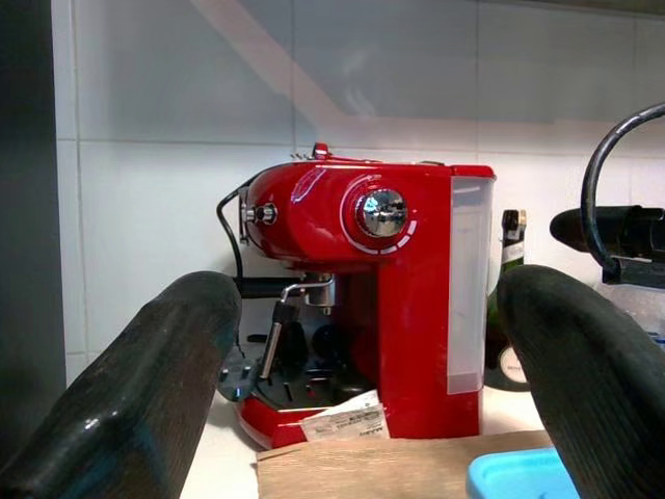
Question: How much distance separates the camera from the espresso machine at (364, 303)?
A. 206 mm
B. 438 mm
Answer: B

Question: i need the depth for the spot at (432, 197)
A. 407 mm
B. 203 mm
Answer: A

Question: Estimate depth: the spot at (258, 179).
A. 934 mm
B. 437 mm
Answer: B

